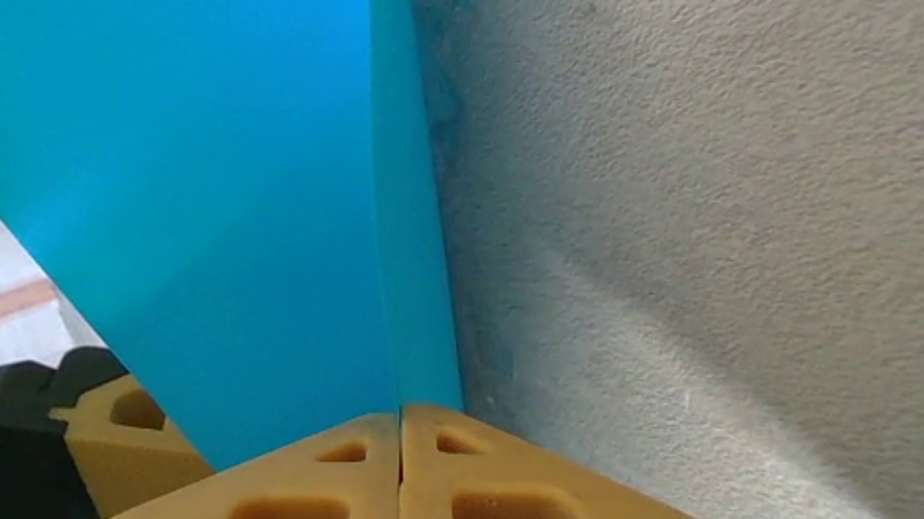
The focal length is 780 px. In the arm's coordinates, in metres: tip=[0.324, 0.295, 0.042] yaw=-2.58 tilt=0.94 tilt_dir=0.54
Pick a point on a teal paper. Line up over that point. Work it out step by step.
Teal paper: at (172, 85)
Spot straight below the gripper: (587, 343)
Offset right in the image ~ -0.024 m
Offset up in the image ~ 0.043 m
Image right, in the arm's axes = (cos(yaw), sin(yaw)) = (cos(-2.58), sin(-2.58)) = (-0.846, -0.533)
Image up, in the arm's axes = (-sin(yaw), cos(yaw)) = (0.533, -0.846)
Move = offset right * image right + offset up * image up = -0.024 * (-0.846, -0.533) + 0.043 * (0.533, -0.846) = (0.043, -0.024) m
Target = tip + move = (0.324, 0.295) + (0.043, -0.024) = (0.367, 0.271) m
Distance to move = sqrt(0.043**2 + (-0.024)**2) = 0.049 m
Lined up already (within 0.02 m)? 0.049 >= 0.02, so no
